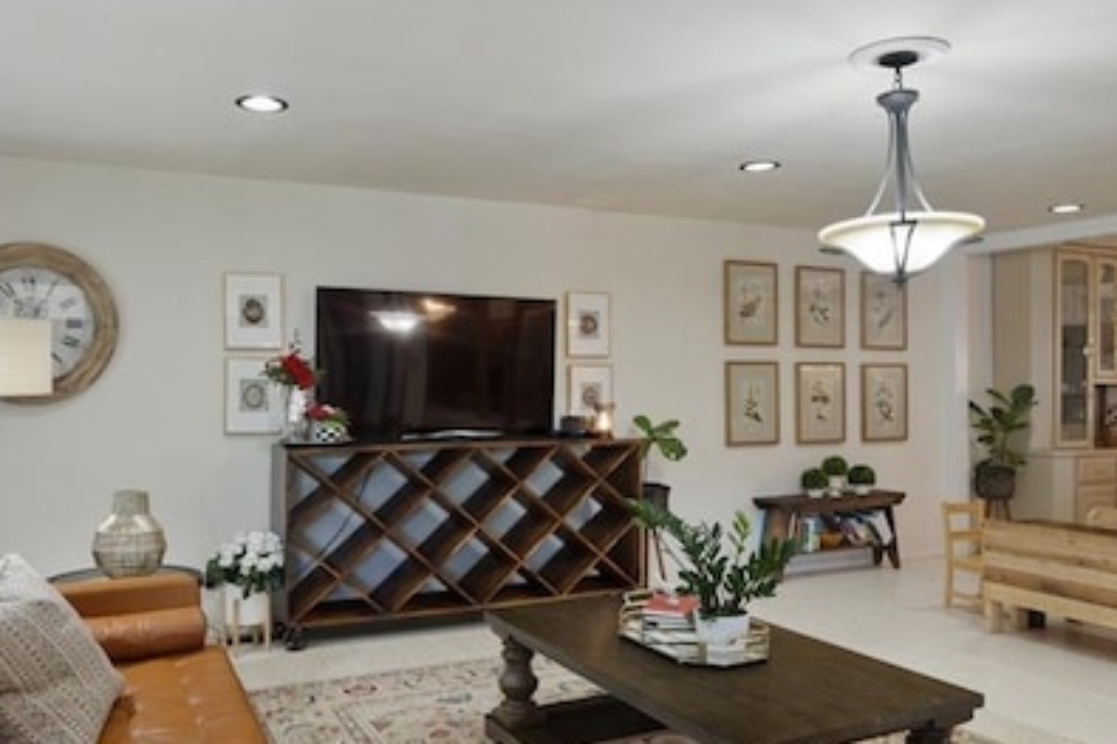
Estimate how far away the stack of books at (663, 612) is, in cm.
284.8
